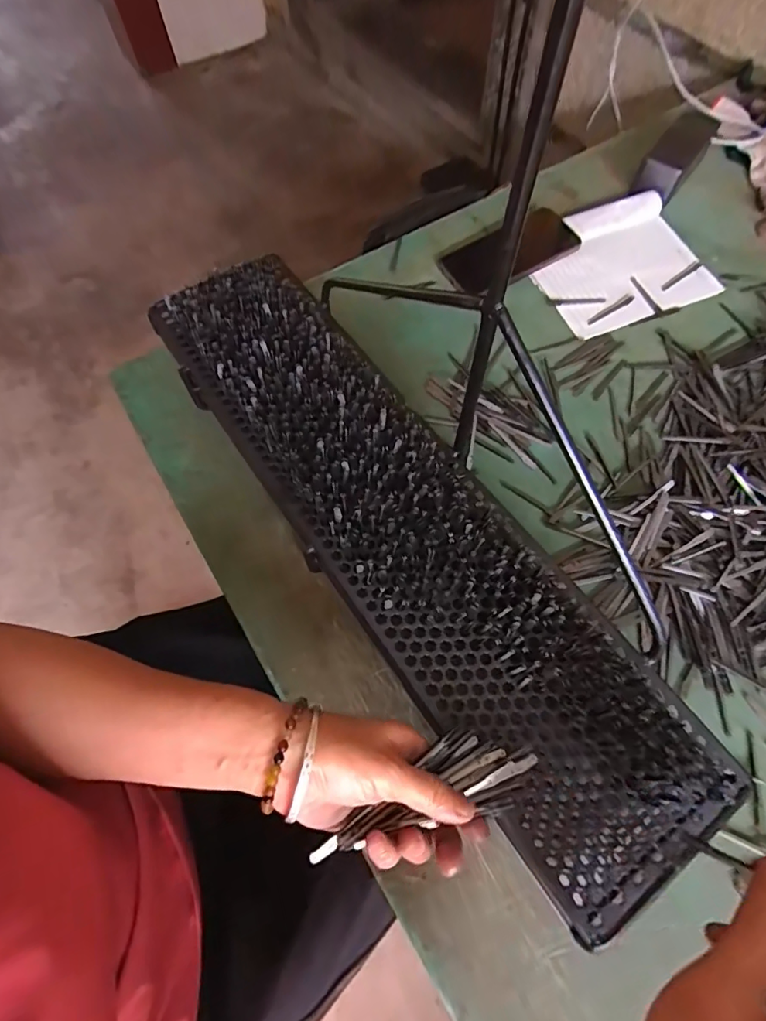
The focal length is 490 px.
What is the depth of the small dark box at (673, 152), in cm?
63.8
